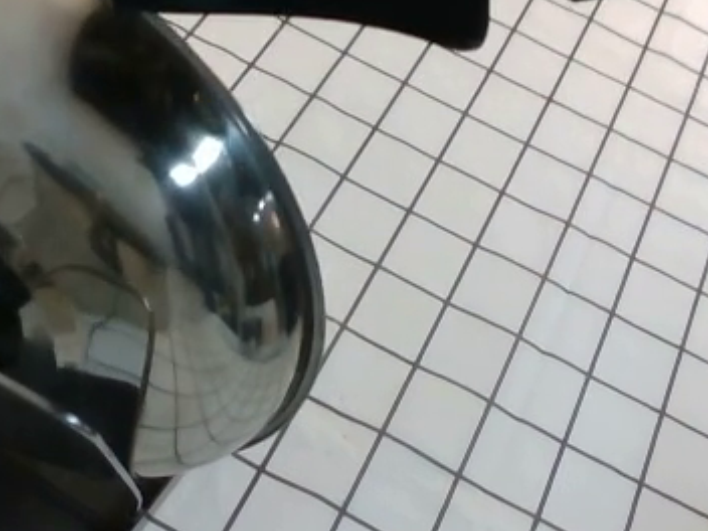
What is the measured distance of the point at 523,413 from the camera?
602 millimetres

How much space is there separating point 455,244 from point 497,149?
0.089m

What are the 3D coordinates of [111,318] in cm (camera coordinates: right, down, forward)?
(-7.3, 1.6, 36.0)

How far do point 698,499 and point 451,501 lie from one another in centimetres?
12.8

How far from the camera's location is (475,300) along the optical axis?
645 mm

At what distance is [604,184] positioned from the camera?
738 mm

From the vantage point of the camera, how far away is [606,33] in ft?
2.763

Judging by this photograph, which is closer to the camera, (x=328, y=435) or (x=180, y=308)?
(x=180, y=308)

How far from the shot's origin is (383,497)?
1.789 feet

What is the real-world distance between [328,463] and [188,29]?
30.7cm

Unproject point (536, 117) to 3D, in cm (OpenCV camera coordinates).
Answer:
(11.0, -8.9, 76.1)

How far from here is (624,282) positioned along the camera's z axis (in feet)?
2.248

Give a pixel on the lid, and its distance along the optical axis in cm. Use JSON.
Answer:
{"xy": [25, 147], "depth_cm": 33.5}

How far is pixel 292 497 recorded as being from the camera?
533 mm

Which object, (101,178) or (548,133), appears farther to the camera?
(548,133)

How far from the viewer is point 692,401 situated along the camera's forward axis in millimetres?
639

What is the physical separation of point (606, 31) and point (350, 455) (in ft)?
1.345
